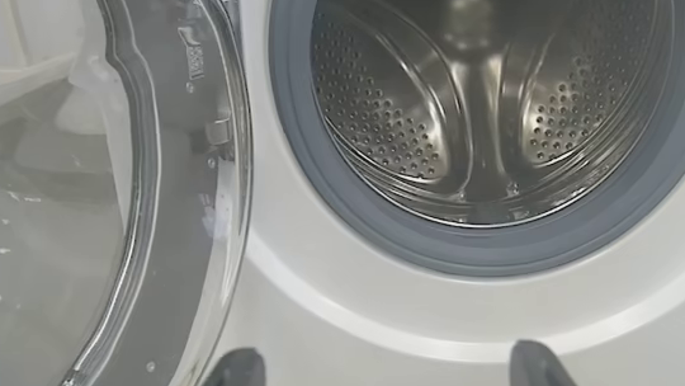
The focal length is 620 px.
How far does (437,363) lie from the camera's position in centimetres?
53.7

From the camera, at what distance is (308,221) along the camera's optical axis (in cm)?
51.2

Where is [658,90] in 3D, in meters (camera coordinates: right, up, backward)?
(0.233, 0.076, -0.455)

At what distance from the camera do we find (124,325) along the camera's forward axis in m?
0.350

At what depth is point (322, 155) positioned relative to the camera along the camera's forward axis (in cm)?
49.2

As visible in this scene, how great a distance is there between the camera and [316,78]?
480 millimetres

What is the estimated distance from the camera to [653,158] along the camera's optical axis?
46.1cm

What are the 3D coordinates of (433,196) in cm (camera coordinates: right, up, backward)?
(7.6, -0.3, -53.3)

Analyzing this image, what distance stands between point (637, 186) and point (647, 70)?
0.086m

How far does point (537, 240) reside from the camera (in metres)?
0.501

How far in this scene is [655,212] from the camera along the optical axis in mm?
479

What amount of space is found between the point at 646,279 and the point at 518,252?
0.363 ft

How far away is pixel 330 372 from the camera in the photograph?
552 mm

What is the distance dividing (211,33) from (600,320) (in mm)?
396

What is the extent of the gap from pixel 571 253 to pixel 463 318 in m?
0.107

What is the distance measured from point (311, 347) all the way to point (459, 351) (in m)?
0.130

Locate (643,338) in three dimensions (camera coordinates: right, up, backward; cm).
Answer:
(25.3, -12.2, -50.4)
